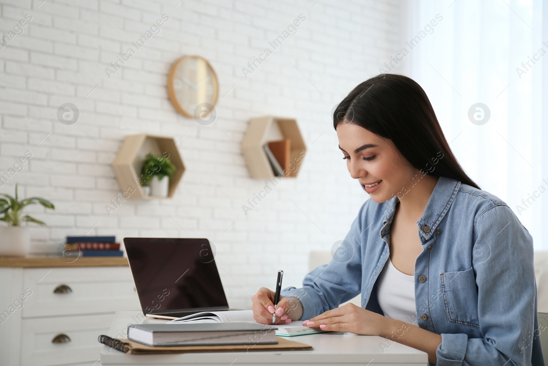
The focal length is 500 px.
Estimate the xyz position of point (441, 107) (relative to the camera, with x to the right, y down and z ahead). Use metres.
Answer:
(1.37, -0.62, 4.09)

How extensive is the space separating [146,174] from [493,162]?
244cm

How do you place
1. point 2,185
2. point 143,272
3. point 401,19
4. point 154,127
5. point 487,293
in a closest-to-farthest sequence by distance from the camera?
point 487,293, point 143,272, point 2,185, point 154,127, point 401,19

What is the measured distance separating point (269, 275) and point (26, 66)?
7.39ft

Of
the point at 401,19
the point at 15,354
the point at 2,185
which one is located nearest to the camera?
the point at 15,354

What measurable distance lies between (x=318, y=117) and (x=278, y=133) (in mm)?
436

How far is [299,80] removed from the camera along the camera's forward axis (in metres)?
4.21

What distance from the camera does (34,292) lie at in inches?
103

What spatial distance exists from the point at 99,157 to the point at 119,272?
0.84 m

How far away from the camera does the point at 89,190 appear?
3.25 metres

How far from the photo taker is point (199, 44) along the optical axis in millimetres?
3734

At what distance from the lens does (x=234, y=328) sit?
40.6 inches

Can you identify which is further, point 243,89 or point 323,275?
point 243,89

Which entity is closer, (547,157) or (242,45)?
(547,157)

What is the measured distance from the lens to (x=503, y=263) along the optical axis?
4.15 ft

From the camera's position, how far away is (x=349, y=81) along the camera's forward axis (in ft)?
14.7

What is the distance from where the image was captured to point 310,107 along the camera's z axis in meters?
4.27

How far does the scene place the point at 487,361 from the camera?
48.0 inches

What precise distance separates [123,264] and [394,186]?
1.92m

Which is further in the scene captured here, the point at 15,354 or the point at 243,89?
the point at 243,89

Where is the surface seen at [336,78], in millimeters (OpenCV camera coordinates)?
(550, -924, 4422)

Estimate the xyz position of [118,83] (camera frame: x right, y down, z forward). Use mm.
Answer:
(-1054, -675, 3387)

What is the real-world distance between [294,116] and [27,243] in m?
2.26
